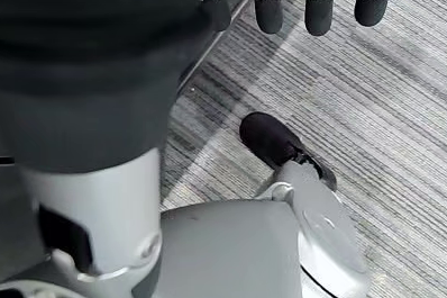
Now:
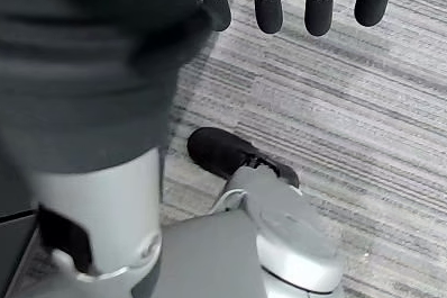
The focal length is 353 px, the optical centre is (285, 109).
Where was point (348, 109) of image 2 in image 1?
[401, 131]
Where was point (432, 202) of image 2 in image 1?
out of view
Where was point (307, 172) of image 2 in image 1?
[346, 180]
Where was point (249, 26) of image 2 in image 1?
hidden
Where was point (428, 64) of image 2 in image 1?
out of view
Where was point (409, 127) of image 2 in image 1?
out of view
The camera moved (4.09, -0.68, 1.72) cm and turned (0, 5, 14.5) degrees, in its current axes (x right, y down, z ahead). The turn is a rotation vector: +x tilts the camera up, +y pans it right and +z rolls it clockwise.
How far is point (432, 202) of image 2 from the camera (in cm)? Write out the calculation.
Match in image 1: out of view, so can't triangulate
Estimated depth ≈ 59.1 cm
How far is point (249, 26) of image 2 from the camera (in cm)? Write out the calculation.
Match in image 1: hidden, so can't triangulate
Estimated depth ≈ 62.1 cm
